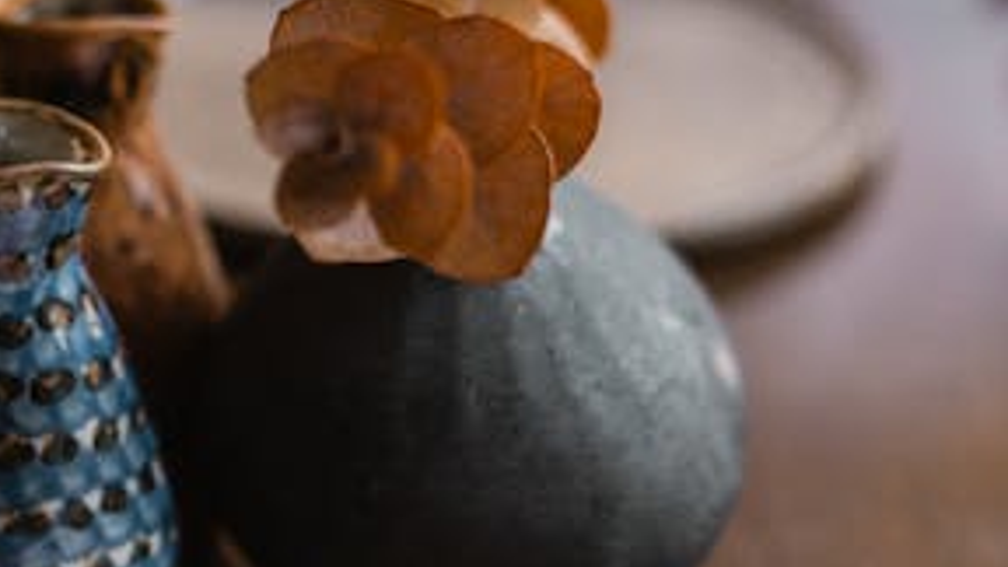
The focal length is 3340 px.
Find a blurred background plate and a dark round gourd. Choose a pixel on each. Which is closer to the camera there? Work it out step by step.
Blurred background plate: at (666, 89), depth ≈ 95.5 cm
Dark round gourd: at (474, 442), depth ≈ 63.4 cm
Compare the depths: 63.4 < 95.5
Closer to the camera: dark round gourd
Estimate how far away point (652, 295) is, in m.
0.651
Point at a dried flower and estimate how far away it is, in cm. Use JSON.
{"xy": [432, 99], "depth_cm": 61.2}
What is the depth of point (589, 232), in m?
0.651
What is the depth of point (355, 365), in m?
0.638
